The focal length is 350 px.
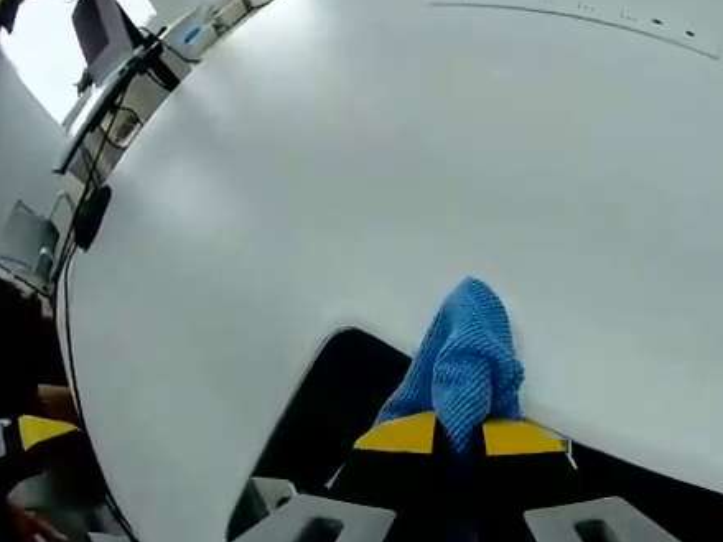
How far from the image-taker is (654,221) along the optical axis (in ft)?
0.396

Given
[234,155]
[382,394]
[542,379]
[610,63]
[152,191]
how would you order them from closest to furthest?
[542,379]
[382,394]
[610,63]
[234,155]
[152,191]

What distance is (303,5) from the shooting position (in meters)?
0.439

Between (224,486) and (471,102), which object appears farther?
(471,102)

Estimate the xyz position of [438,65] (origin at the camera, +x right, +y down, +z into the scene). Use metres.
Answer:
(0.052, -0.158, 0.228)

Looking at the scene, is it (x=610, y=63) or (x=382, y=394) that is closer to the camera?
(x=382, y=394)

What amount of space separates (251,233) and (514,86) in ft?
0.656

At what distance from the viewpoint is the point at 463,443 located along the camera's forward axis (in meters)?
0.088

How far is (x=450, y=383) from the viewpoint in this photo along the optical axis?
100 mm

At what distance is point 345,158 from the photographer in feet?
0.710

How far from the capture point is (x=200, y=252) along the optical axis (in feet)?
0.788

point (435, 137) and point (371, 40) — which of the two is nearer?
point (435, 137)

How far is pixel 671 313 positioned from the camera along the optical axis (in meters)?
0.103

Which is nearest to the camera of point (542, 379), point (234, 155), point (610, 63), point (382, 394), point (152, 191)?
point (542, 379)

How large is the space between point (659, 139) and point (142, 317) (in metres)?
0.388

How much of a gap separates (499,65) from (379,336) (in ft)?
0.673

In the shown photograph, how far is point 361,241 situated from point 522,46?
198 millimetres

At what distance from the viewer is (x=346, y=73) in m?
0.268

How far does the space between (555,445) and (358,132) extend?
0.212 metres

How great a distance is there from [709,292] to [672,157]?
0.083m

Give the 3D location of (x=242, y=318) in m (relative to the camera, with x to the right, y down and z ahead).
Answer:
(-0.071, 0.028, 0.196)

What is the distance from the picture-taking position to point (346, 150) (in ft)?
0.719

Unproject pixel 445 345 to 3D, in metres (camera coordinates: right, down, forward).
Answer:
(0.027, 0.024, 0.108)
